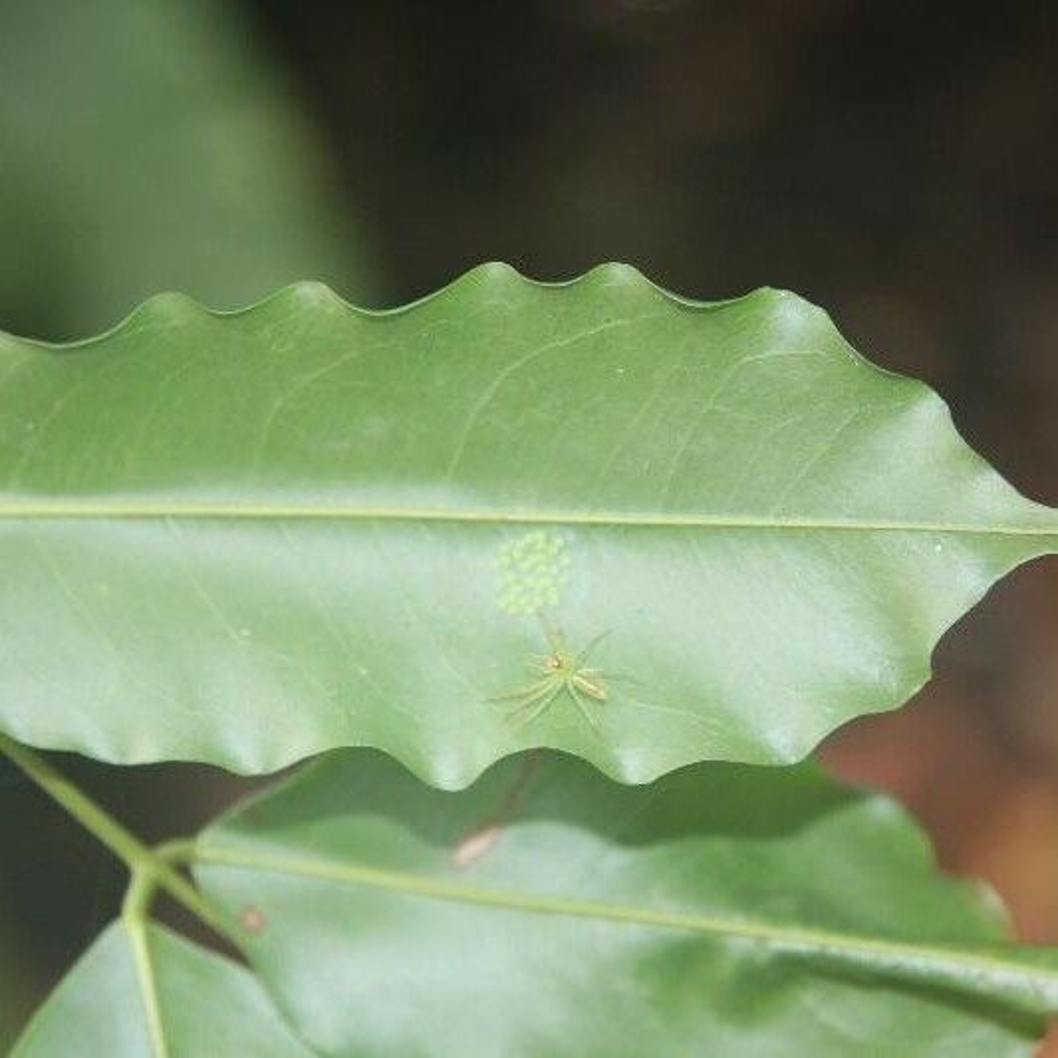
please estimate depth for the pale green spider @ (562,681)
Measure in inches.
11.0
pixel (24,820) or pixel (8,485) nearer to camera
pixel (8,485)
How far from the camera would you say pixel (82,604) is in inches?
11.6
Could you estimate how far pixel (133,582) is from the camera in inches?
11.5
